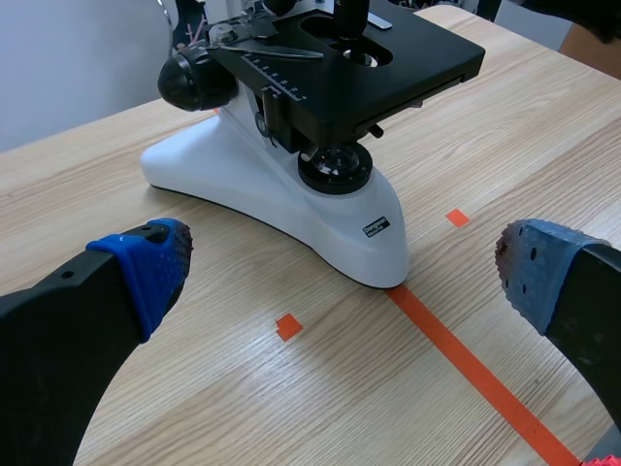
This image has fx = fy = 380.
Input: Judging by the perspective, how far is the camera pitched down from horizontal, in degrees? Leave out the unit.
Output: 51
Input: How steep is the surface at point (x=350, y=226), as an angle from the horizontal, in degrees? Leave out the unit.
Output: 22
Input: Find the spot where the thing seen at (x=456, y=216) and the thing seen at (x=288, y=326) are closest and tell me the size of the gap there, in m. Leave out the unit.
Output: 0.198
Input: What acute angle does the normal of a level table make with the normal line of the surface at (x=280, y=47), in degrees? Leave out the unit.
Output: 2
